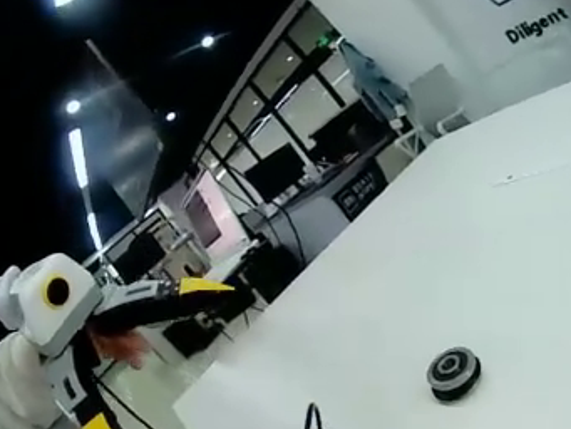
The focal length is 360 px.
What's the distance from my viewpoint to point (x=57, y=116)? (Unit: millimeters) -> About 2807 mm from the camera.
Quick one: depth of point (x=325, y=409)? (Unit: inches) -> 12.4 in.
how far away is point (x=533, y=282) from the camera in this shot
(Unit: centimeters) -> Somewhere near 26.8 cm.
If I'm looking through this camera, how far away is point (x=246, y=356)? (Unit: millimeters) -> About 590 mm from the camera.
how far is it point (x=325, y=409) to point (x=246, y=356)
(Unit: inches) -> Looks like 11.8 in.
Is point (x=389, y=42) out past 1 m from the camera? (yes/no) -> Yes
